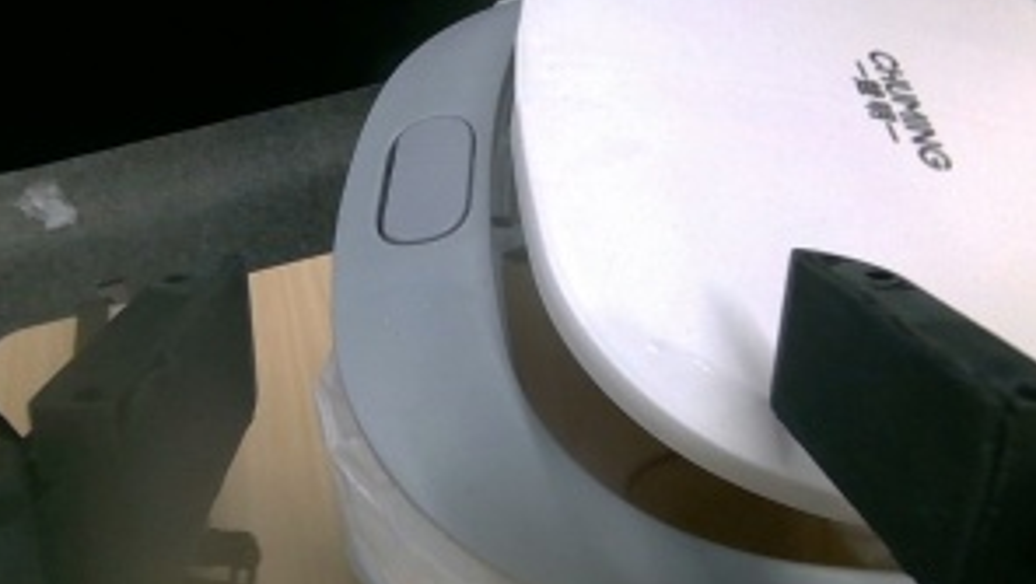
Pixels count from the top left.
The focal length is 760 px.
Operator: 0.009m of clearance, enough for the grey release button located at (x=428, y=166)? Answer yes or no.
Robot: no
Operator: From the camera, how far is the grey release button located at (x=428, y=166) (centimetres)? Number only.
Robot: 17.5
